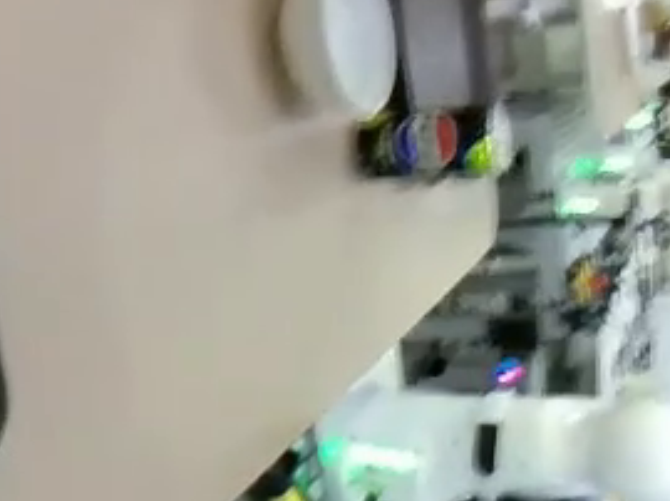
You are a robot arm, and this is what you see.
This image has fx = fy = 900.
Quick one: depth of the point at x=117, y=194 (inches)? Maybe 17.2 inches.
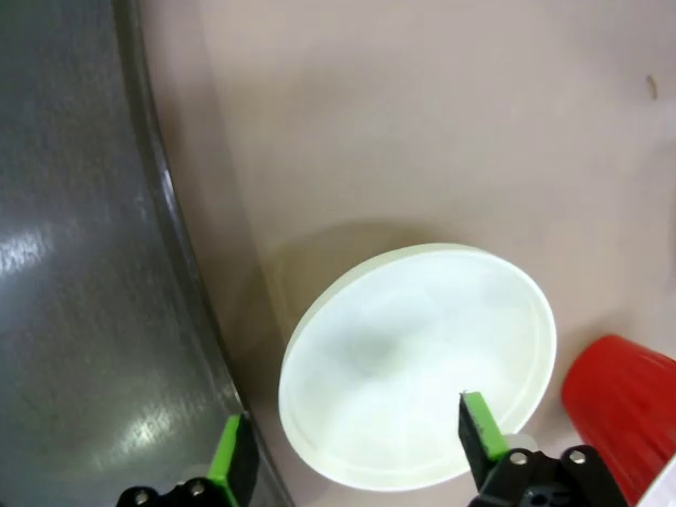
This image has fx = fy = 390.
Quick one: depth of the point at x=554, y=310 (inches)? Maybe 7.7 inches.
